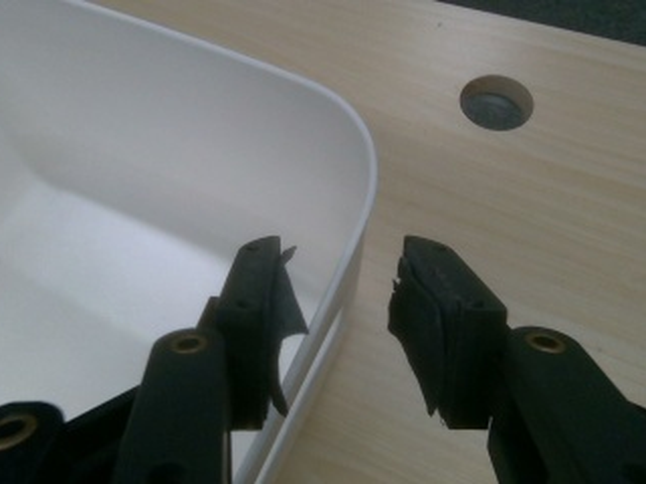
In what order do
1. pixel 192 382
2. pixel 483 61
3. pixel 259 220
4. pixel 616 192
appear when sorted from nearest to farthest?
pixel 192 382 < pixel 259 220 < pixel 616 192 < pixel 483 61

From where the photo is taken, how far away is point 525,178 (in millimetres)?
286

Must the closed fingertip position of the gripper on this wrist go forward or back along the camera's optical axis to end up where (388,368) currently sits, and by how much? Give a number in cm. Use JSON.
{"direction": "forward", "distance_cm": 13.1}

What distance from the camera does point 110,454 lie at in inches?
2.35

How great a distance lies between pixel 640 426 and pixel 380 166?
0.251 meters

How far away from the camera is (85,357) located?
25.2cm

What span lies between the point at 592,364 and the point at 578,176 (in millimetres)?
257

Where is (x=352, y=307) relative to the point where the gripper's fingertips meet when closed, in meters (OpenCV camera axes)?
(0.013, 0.032, 0.144)

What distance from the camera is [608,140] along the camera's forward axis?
293mm

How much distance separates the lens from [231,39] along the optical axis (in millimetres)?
350

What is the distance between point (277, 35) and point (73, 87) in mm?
174

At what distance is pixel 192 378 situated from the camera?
60 mm

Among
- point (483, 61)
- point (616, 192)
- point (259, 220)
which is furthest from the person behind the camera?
point (483, 61)

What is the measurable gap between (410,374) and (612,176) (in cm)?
18.0

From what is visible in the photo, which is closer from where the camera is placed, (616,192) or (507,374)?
(507,374)

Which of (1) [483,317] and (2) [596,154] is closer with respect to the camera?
(1) [483,317]

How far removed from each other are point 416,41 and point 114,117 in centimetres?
22.8

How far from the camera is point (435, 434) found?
22.9cm

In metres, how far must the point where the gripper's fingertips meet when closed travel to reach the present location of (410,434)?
0.155

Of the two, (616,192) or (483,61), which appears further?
(483,61)

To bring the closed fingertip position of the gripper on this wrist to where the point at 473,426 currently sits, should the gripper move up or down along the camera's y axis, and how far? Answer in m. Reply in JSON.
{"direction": "down", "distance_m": 0.026}

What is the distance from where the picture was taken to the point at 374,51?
0.335m

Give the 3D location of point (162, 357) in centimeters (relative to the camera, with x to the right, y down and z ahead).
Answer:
(-2.4, 1.7, 6.4)

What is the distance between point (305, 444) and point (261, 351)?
0.179 metres

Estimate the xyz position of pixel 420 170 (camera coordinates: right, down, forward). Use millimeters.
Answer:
(64, -47, 292)

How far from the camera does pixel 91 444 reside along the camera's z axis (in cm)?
6.0

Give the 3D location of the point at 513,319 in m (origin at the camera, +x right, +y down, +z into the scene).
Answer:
(0.106, 0.044, 0.250)
